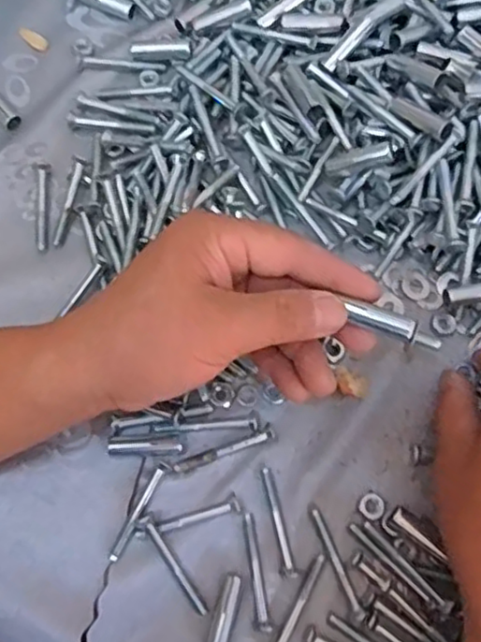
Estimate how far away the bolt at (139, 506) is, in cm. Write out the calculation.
Opposite edges: (166, 463), (110, 561)
Physical size ≈ 5.9 cm
Apparent size = √((166 − 110)² + (561 − 463)²) = 113 px
Focal length ≈ 660 px
Depth = focal length × physical size ÷ apparent size = 660 × 5.9 ÷ 113 = 34.5 cm
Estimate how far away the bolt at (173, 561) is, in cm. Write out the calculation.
Opposite edges: (141, 518), (201, 615)
Physical size ≈ 5.7 cm
Apparent size = √((201 − 141)² + (615 − 518)²) = 114 px
Depth = focal length × physical size ÷ apparent size = 660 × 5.7 ÷ 114 = 33.0 cm
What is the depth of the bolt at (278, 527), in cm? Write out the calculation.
Opposite edges: (265, 465), (290, 576)
Physical size ≈ 5.9 cm
Apparent size = √((290 − 265)² + (576 − 465)²) = 114 px
Depth = focal length × physical size ÷ apparent size = 660 × 5.9 ÷ 114 = 34.2 cm
